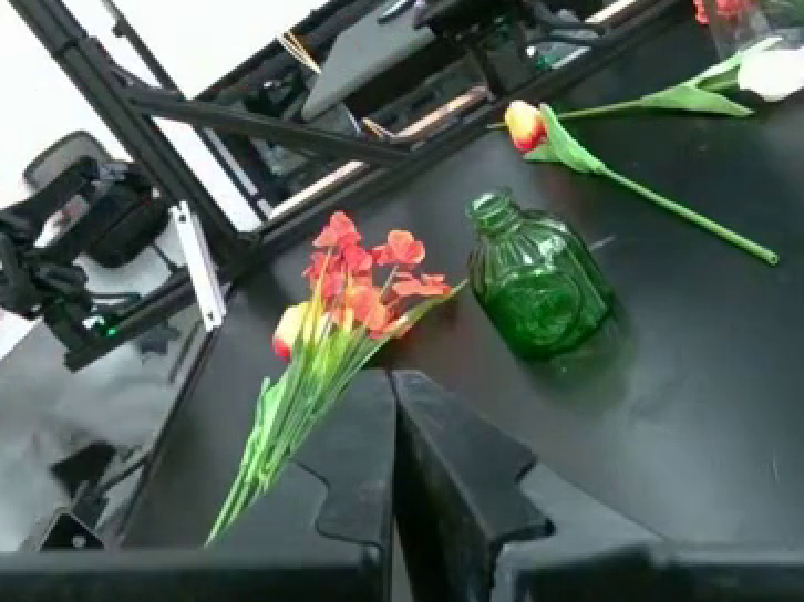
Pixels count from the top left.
**Which direction, right or left, must x grow across the image so that the green vase near [543, 291] gets a larger x than the thin green stem near [670, 206]? Return JSON.**
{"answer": "left"}

**When laying out callouts, which side of the thin green stem near [670, 206], left or right, is farther from the gripper? Return JSON.**
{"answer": "right"}

**Taking the green vase near [543, 291] as zero, is the gripper's sideways error toward the camera's right or left? Return JSON.**
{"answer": "left"}

